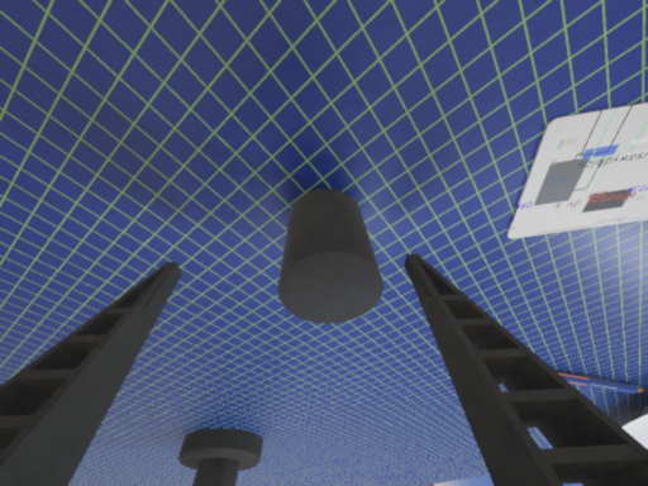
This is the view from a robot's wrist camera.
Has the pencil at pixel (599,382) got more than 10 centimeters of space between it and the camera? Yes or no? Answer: yes
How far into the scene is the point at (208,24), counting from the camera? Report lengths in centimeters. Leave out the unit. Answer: 7.0
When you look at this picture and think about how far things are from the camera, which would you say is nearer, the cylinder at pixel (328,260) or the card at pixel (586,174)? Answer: cylinder
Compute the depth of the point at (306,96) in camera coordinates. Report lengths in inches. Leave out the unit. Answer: 3.2
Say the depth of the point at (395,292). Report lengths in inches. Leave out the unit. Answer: 5.6
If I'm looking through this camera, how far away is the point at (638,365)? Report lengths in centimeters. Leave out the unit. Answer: 20.8
